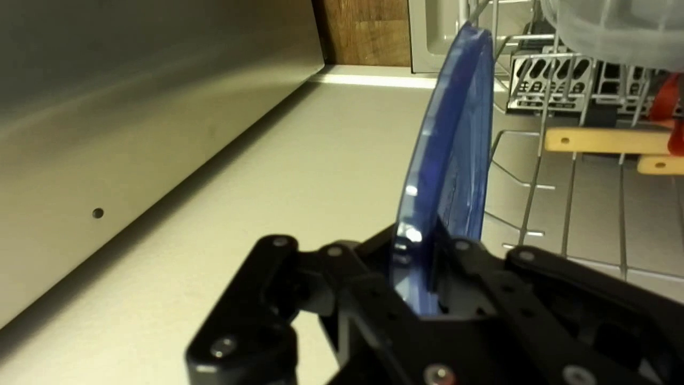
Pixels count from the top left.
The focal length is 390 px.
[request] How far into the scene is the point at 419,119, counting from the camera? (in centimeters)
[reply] Approximately 80.6 centimeters.
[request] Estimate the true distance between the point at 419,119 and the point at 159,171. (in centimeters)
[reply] 49.8 centimeters
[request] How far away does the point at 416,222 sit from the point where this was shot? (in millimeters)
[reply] I'd estimate 138 millimeters.
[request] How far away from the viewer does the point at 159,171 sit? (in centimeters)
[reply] 62.4 centimeters or so.
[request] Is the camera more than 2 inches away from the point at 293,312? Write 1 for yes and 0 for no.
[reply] 1
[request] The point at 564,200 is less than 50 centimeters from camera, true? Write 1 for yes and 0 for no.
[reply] 1
